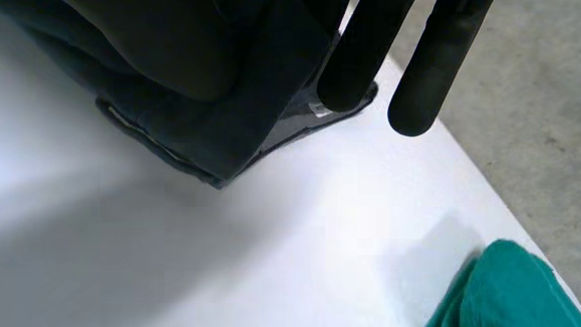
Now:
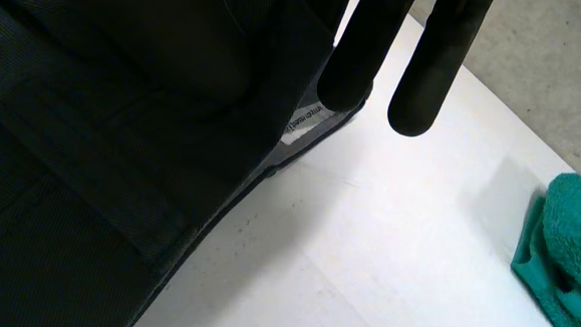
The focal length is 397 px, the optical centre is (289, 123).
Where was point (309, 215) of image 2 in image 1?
[193, 265]
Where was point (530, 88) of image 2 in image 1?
[493, 142]
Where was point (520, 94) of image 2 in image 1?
[482, 147]
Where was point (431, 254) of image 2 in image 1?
[329, 317]
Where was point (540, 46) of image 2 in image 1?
[507, 102]
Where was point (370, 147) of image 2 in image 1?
[292, 193]
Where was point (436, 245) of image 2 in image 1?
[337, 307]
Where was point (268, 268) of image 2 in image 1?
[120, 325]
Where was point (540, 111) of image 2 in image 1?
[500, 167]
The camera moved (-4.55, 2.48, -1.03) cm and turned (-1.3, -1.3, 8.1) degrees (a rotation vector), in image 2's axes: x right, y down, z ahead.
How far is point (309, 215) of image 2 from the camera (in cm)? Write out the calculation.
Same point in image 1: (193, 265)
Lens distortion: small
Without the rotation = (193, 265) rotated by (1.3, 1.3, -8.1) degrees = (223, 266)
Disparity in x = 223 − 309 = -86 px
Pixels from centre = 223 − 289 = -66 px
Depth = (focal length × move right − pixels from centre × move ahead) / disparity = (397 × (-4.55) − (-66) × (-1.03)) / (-86) = (-1806.35 − 67.98) / (-86) = -1874.33 / (-86) = 21.8 cm
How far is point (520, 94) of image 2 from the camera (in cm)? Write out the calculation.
Same point in image 1: (482, 147)
Lens distortion: small
Without the rotation = (482, 147) rotated by (1.3, 1.3, -8.1) degrees = (494, 110)
Disparity in x = 494 − 520 = -26 px
Pixels from centre = 494 − 289 = 205 px
Depth = (focal length × move right − pixels from centre × move ahead) / disparity = (397 × (-4.55) − 205 × (-1.03)) / (-26) = (-1806.35 − (-211.15)) / (-26) = -1595.2 / (-26) = 61.4 cm
